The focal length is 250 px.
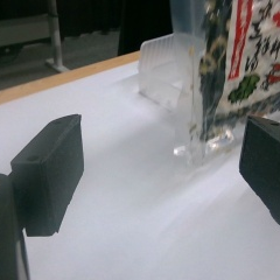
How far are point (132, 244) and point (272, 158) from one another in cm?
20.8

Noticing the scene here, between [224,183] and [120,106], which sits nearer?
[224,183]

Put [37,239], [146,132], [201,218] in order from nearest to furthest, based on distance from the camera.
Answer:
[37,239] < [201,218] < [146,132]

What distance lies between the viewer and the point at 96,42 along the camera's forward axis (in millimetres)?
2442

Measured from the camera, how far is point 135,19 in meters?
1.39

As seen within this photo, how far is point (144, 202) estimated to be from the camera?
304 mm

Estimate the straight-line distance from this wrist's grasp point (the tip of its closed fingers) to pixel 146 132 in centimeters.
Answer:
30.1

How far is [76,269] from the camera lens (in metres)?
0.24

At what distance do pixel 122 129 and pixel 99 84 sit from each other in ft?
0.50

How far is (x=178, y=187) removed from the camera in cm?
32.7

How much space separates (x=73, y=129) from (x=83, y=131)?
1.013ft

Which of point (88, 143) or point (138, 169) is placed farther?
point (88, 143)

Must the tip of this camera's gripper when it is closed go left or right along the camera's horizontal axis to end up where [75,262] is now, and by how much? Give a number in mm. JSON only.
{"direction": "left", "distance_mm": 69}

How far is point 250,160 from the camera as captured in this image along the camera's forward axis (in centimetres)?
10.0

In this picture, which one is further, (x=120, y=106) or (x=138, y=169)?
(x=120, y=106)

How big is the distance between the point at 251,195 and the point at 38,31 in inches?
70.44

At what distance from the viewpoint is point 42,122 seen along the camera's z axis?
0.40 metres

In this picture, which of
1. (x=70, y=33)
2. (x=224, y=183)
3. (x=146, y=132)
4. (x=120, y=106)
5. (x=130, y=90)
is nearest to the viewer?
(x=224, y=183)

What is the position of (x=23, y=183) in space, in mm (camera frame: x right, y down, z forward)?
(-33, 13, 74)

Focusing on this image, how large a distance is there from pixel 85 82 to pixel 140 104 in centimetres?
13.0

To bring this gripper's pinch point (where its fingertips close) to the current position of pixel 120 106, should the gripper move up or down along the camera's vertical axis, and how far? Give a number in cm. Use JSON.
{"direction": "up", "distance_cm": 5.5}

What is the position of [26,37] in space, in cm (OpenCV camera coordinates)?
(-74.7, -67.2, 167.5)

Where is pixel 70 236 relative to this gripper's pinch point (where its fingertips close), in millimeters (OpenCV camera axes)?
(-78, 104, 154)

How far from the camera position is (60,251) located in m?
0.25

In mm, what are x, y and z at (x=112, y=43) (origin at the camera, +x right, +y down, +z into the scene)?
(-264, -934, 2461)

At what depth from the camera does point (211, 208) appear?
306 millimetres

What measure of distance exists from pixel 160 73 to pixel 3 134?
0.954ft
